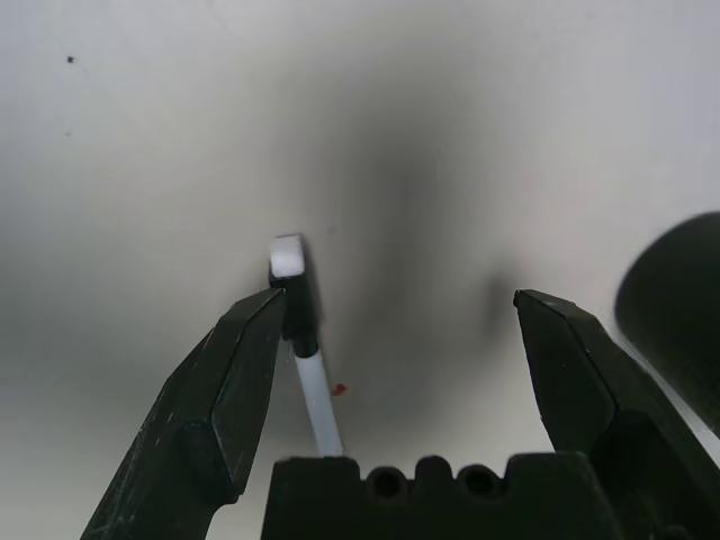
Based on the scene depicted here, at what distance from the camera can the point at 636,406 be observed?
76 mm

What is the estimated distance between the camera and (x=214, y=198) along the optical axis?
0.120m

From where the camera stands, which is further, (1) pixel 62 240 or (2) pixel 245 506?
(2) pixel 245 506

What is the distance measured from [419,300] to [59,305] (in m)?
0.109

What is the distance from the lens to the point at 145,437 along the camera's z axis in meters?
0.073

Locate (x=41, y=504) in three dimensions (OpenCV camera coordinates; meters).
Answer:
(-0.119, 0.090, 0.169)

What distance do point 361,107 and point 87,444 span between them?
0.148 m

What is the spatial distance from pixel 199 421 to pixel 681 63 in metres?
0.148

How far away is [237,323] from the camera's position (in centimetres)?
9.9

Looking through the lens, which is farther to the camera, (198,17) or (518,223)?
(518,223)

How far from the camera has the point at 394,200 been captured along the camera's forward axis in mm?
128

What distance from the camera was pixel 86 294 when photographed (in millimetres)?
128

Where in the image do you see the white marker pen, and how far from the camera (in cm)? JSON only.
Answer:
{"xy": [312, 377], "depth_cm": 14.8}

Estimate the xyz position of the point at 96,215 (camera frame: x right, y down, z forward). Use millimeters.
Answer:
(-68, -14, 117)

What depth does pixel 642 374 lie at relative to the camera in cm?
8.4

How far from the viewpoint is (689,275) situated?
0.453 ft

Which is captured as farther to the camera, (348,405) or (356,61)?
(348,405)
